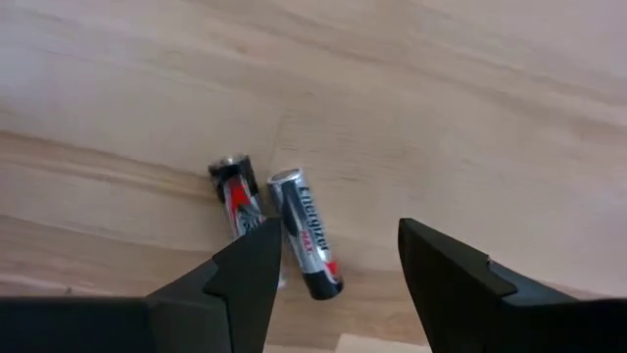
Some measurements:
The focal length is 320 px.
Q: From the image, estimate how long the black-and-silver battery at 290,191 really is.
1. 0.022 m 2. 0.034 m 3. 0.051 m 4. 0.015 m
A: 3. 0.051 m
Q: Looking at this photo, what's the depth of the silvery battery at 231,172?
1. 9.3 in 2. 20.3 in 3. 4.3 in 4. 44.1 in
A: 3. 4.3 in
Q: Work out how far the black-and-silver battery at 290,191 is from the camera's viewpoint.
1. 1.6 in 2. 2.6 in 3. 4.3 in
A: 3. 4.3 in
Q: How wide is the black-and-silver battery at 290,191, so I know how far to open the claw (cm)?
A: 1.3 cm
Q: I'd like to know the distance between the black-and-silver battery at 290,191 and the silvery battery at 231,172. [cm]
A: 2.1 cm
